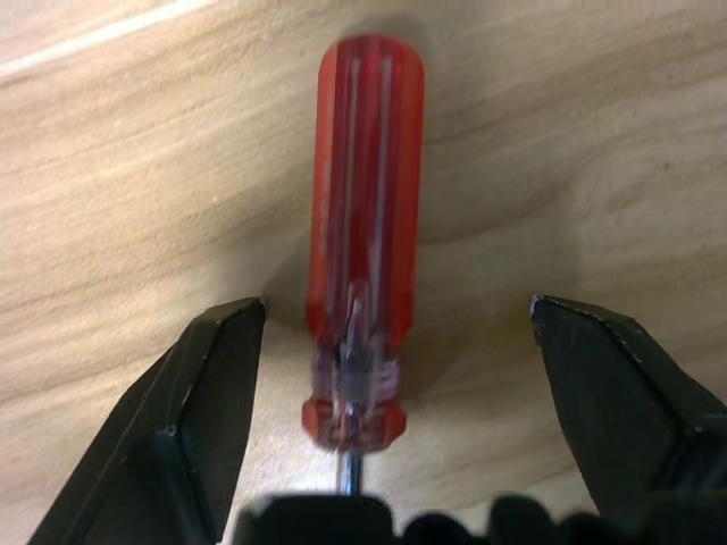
The camera depth at the screwdriver located at x=364, y=274 is 91 millimetres.
Measured from the camera, the point at x=134, y=30 is 109 millimetres away.
As far as I can tell, the point at x=316, y=438 is 94 millimetres from the camera.
